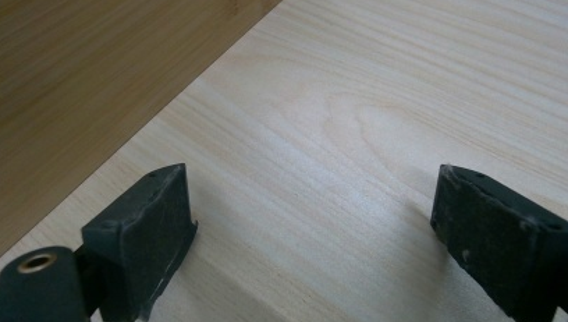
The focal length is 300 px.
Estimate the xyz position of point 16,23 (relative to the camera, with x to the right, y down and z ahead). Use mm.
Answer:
(-62, -32, 70)

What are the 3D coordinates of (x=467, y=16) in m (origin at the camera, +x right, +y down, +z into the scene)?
(0.094, -0.074, 0.153)

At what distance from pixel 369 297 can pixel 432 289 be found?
20mm

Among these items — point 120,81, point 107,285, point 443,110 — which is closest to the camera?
point 107,285

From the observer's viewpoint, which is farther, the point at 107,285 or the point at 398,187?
the point at 398,187

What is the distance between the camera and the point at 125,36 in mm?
95

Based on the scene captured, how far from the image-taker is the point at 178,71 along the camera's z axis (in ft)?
0.399

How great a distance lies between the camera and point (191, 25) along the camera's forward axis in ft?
0.378

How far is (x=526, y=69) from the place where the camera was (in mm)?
135

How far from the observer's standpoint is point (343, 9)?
156 mm

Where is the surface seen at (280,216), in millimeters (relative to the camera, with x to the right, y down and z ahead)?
(-1, 19, 103)

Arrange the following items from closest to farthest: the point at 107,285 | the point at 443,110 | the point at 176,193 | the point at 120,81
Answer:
the point at 107,285 → the point at 176,193 → the point at 120,81 → the point at 443,110

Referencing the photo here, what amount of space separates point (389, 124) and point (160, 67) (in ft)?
0.298

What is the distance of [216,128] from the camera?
120 millimetres

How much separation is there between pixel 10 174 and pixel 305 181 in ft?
0.293

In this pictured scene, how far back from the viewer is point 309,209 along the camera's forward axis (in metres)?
0.104

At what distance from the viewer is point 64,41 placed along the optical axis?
8.1 centimetres

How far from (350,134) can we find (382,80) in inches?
1.31

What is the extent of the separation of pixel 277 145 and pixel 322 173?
0.020 meters

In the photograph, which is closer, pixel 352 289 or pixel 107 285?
pixel 107 285

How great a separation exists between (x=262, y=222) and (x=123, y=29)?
75mm

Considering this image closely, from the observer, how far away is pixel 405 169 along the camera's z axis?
0.365ft
